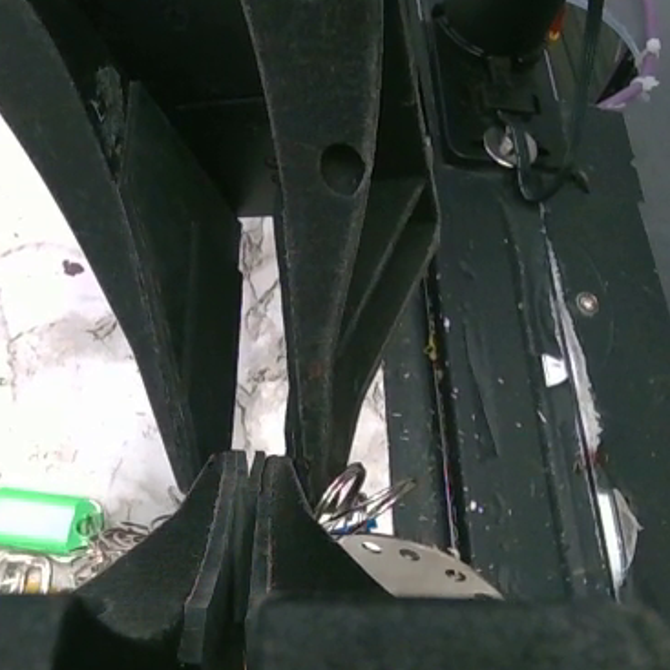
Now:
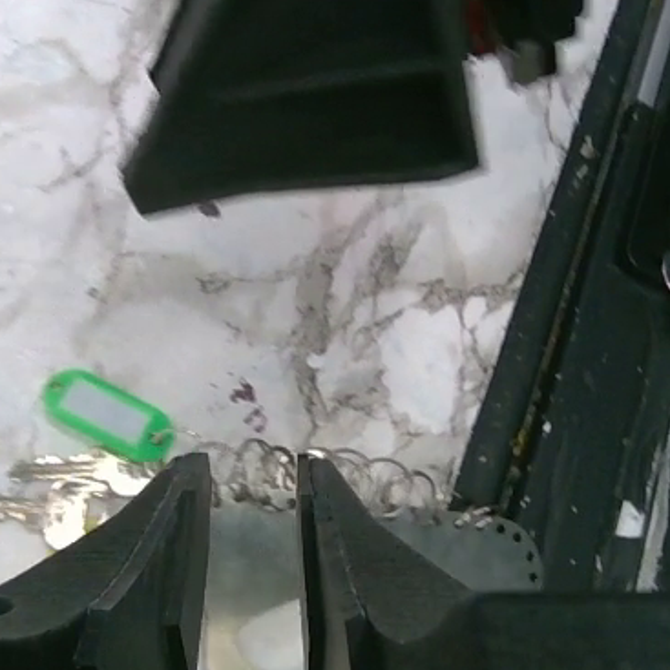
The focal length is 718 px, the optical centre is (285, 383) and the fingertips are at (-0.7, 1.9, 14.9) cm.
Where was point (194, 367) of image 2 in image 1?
[113, 412]
